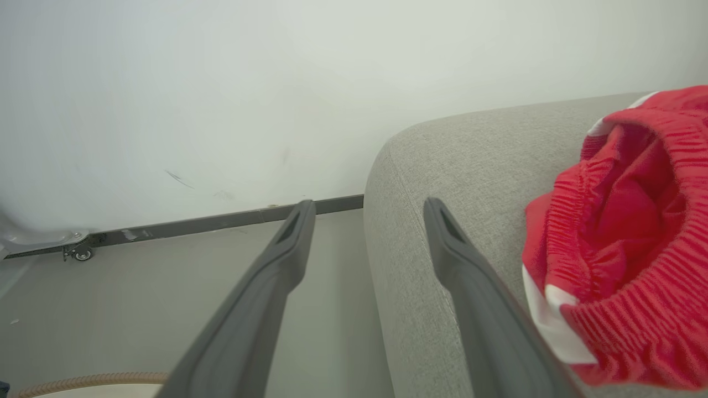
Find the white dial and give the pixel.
There isn't a white dial in this view.
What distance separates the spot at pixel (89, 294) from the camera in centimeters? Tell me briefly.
Roughly 63.2 cm from the viewpoint.
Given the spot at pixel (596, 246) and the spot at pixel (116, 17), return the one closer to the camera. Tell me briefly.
the spot at pixel (596, 246)
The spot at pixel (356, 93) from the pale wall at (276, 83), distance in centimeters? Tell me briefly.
~17.1 cm
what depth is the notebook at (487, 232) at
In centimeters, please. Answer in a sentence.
No notebook in view, so I can't say.
